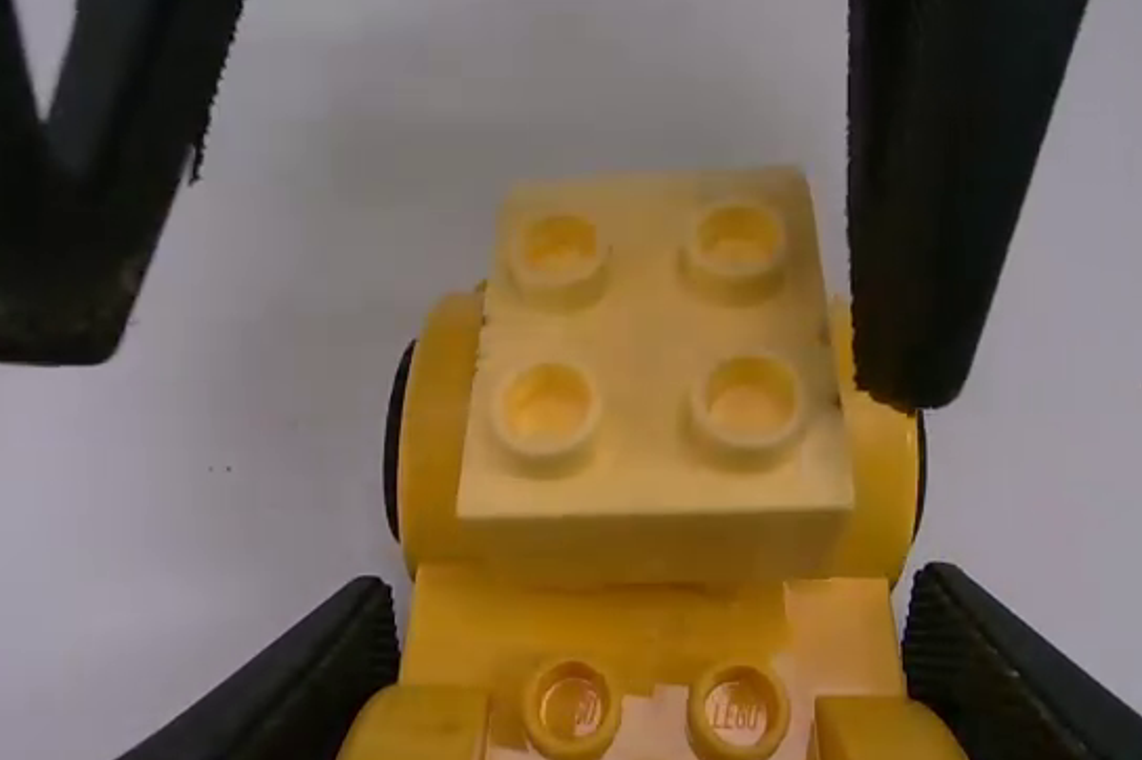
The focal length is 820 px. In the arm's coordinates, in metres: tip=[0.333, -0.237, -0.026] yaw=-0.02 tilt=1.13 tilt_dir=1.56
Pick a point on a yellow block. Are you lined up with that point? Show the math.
Yellow block: pixel (412, 752)
Where the gripper would land if lowered vertically: (651, 618)
Offset right in the image: about -0.022 m
Offset up in the image: about -0.016 m
Image right, in the arm's axes = (cos(yaw), sin(yaw)) = (cos(-0.02), sin(-0.02)) = (1.000, -0.020)
Image up, in the arm's axes = (-sin(yaw), cos(yaw)) = (0.020, 1.000)
Move = offset right * image right + offset up * image up = -0.022 * (1.000, -0.020) + (-0.016) * (0.020, 1.000) = (-0.022, -0.016) m
New position = tip + move = (0.333, -0.237) + (-0.022, -0.016) = (0.311, -0.253) m
Length of the move = sqrt((-0.022)^2 + (-0.016)^2) = 0.027 m
Lined up (within 0.02 m)? 0.027 >= 0.02, so no
